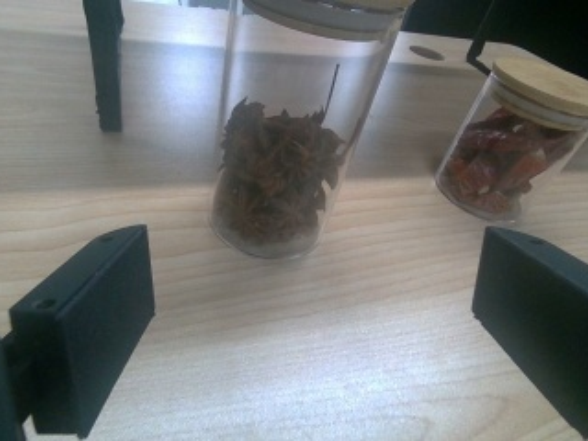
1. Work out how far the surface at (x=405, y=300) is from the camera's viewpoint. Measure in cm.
16.9
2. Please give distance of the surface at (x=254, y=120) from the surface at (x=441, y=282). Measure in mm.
111
